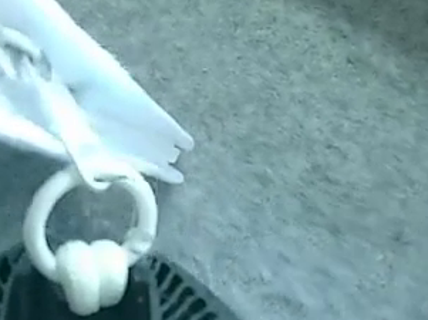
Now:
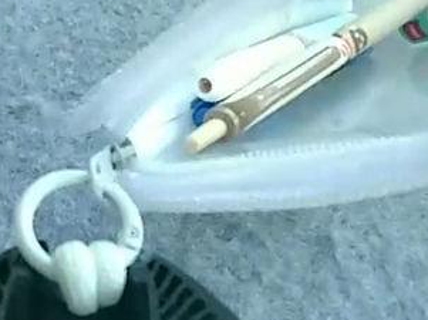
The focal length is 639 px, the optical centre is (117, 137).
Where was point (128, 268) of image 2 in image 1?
on the gripper
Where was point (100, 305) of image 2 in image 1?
moved
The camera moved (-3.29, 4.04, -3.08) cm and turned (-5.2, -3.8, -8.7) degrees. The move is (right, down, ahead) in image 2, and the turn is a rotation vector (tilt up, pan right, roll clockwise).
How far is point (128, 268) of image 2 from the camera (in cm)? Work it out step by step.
Match in image 1: it moves with the camera, so can't triangulate
Depth by eye: about 11.4 cm
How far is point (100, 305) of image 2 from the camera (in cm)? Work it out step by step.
Match in image 1: it moved, so can't triangulate
Depth by eye: about 11.2 cm
